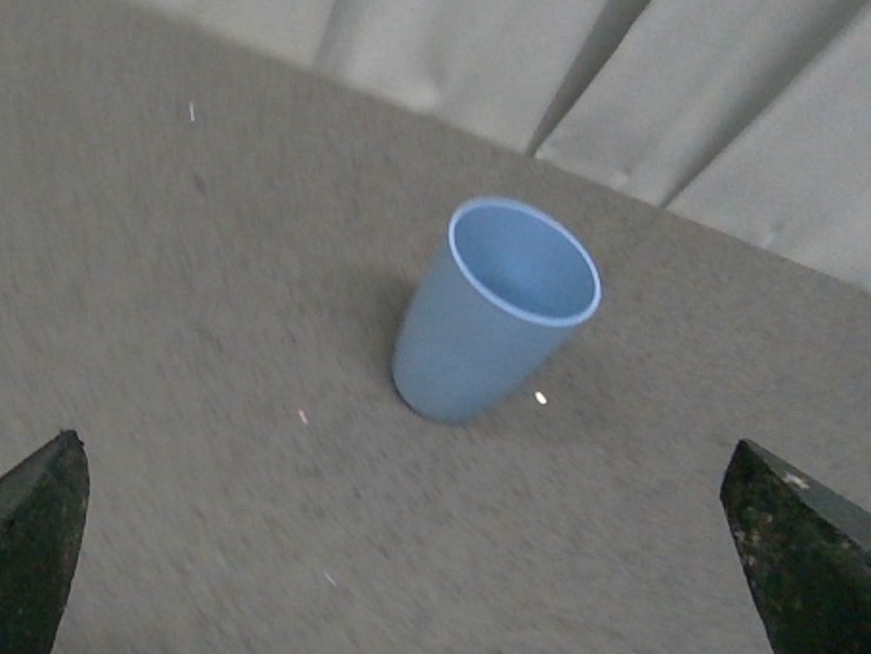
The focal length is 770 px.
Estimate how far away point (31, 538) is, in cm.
8.4
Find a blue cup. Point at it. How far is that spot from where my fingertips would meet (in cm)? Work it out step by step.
Where the fingertips would meet: at (395, 485), depth ≈ 10.2 cm
Blue cup: at (510, 283), depth ≈ 40.2 cm
Forward = object depth − fingertip depth = 40.2 − 10.2 = 30.0 cm
Right of the fingertips ≈ 8.7 cm
Down from the fingertips ≈ -4.3 cm
Straight-line distance = √(forward² + right² + down²) = √(30.0² + 8.7² + (-4.3)²) = 31.5 cm
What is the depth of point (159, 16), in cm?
56.8
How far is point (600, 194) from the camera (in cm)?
62.4
